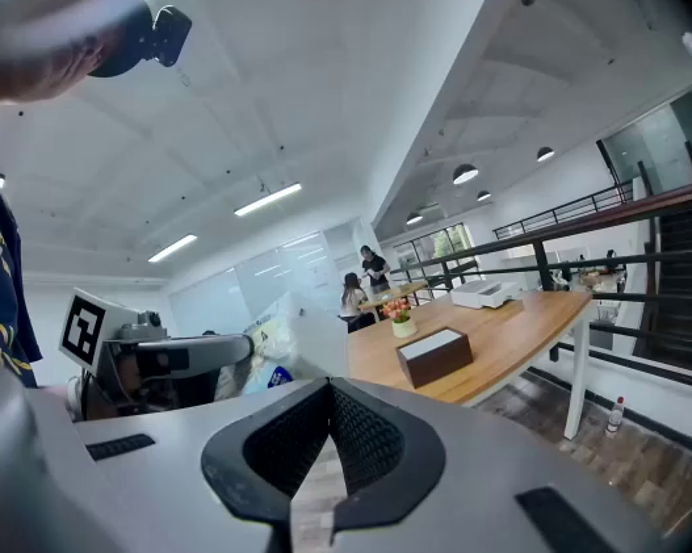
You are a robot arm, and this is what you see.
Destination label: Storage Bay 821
**Question:** Measure the straight-line distance from the container at (435,356) to point (457,297). Tell me briefly.
**Answer:** About 0.68 m, straight-line.

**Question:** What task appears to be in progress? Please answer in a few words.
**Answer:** Operating or testing a gripper

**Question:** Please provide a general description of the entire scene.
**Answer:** The photograph presents a wide, distorted view of a bright indoor space with white walls, ceiling lights and dark railings, with a gripper in the foreground. A wooden table with white legs holds a brown box with a pale top, a small pot of flowers and a white tray-like object. Two people are visible in the background near another table, and a black-and-white square marker is mounted on equipment at the left.

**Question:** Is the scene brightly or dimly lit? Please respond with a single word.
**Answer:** Brightly

**Question:** Figure out whether point (390,191) or the container at (435,356) is nearer the camera. Answer in a sentence.
**Answer:** The nearer one is the container at (435,356).

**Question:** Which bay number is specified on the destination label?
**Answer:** The destination label specifies bay number 821.

**Question:** Camera-to-point (454,305) range? Tell me briefly.
**Answer:** Depth: 1.10 m.

